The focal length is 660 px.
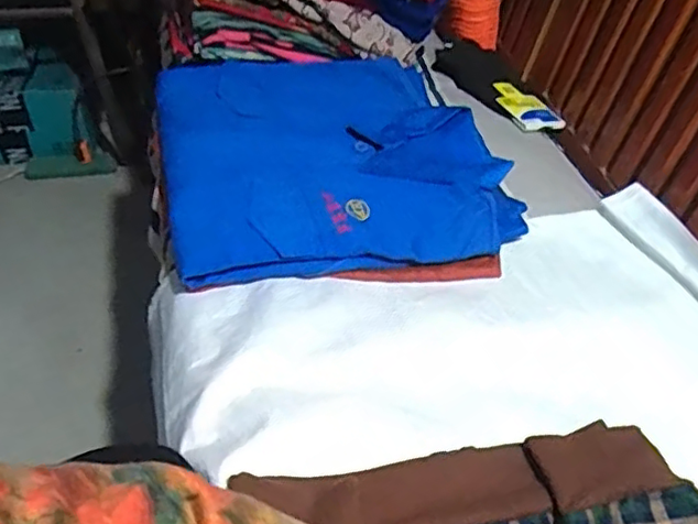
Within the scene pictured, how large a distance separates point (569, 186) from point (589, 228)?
0.117m

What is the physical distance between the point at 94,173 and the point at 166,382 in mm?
918

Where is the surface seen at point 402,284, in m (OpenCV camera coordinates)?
(0.048, 0.020, 0.599)

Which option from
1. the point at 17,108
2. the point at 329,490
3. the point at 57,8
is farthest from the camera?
the point at 17,108

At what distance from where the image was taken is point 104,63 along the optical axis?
1153 mm

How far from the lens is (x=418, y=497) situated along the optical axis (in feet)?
1.459

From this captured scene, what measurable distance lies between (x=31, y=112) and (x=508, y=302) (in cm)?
103.2

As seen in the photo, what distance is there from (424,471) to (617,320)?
24.3 cm

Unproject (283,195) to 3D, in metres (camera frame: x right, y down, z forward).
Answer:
(-0.063, -0.064, 0.639)

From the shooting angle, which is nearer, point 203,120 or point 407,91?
point 203,120

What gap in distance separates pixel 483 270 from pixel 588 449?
0.193m

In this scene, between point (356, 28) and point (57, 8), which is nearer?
point (356, 28)

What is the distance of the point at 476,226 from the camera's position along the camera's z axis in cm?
63.5

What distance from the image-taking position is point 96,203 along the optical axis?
1.221 meters

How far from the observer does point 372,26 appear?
2.718 ft

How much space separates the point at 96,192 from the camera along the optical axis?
4.249ft

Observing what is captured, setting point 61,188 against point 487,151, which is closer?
point 487,151

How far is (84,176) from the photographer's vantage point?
1.297 m

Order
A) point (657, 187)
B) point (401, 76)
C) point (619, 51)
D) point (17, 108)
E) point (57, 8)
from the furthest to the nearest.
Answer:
1. point (17, 108)
2. point (57, 8)
3. point (401, 76)
4. point (619, 51)
5. point (657, 187)

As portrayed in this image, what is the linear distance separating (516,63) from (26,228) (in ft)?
2.877

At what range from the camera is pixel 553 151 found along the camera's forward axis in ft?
2.623

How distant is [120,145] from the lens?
1.302 meters

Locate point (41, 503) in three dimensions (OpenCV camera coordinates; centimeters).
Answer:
(-10.1, 7.9, 21.9)
